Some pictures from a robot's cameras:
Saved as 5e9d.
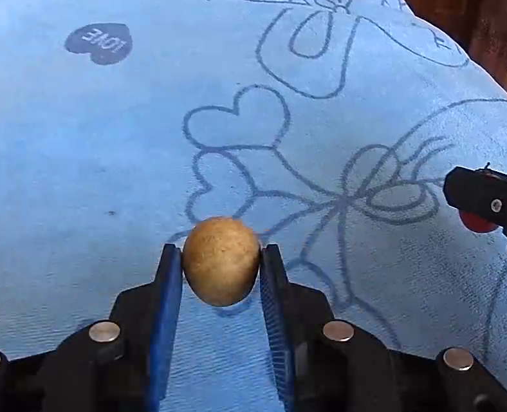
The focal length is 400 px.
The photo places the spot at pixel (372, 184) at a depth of 23.1 centimeters.
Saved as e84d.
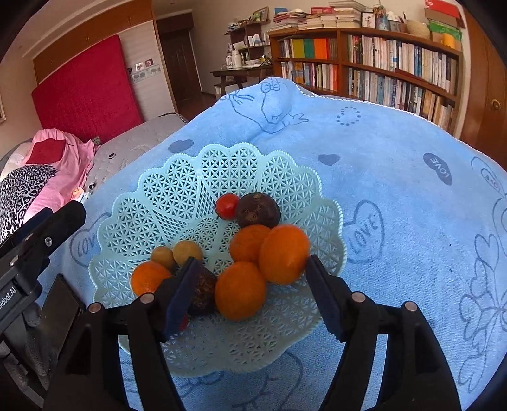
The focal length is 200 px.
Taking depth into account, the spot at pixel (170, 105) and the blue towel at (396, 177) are 363.4 centimeters apart.
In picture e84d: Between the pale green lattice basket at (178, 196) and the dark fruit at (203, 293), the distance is 12.2 centimeters.
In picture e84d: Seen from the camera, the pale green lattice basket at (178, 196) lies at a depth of 21.4 centimeters.
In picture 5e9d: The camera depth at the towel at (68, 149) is 22.8 centimeters.
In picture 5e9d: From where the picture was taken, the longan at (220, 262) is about 11.2 centimeters away.
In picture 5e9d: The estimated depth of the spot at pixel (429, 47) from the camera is 34.9 centimeters.
